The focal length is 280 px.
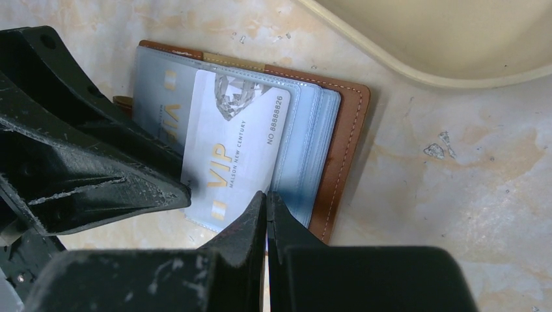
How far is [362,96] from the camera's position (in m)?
0.128

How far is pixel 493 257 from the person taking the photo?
11.5 cm

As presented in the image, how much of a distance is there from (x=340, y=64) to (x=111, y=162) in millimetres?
123

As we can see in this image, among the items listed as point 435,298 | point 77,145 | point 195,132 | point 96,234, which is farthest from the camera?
point 96,234

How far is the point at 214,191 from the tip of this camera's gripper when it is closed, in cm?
3.5

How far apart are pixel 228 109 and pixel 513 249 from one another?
141 mm

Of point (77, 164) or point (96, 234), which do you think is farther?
point (96, 234)

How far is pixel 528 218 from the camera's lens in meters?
0.108

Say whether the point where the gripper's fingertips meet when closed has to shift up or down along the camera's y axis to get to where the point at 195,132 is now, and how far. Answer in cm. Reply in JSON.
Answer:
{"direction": "up", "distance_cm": 3.5}

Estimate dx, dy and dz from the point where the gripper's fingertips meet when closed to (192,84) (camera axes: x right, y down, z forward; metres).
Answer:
(-0.044, -0.063, 0.013)

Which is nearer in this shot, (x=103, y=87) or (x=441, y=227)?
(x=441, y=227)

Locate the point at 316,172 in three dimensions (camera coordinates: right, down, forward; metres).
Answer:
(0.020, 0.007, 0.139)

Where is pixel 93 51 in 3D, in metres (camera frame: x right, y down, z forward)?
(-0.147, -0.086, 0.224)

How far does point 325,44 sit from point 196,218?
0.124 m

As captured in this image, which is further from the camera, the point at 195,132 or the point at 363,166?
the point at 195,132

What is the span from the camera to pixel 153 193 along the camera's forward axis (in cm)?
15.4

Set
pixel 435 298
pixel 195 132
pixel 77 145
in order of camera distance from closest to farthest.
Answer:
pixel 435 298
pixel 77 145
pixel 195 132

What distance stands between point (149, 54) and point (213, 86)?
59 millimetres

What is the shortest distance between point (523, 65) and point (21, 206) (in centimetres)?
23.6

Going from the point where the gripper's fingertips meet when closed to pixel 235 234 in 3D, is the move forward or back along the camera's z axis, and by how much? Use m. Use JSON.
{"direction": "back", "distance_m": 0.060}

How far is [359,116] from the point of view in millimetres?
129

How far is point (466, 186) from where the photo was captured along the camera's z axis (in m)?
0.116

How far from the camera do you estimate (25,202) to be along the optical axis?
141mm

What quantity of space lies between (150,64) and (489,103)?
0.180m

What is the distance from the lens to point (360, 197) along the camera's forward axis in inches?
5.43

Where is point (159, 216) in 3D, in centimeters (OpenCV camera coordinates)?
(-8.7, 4.4, 21.1)

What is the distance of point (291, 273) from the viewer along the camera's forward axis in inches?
1.33
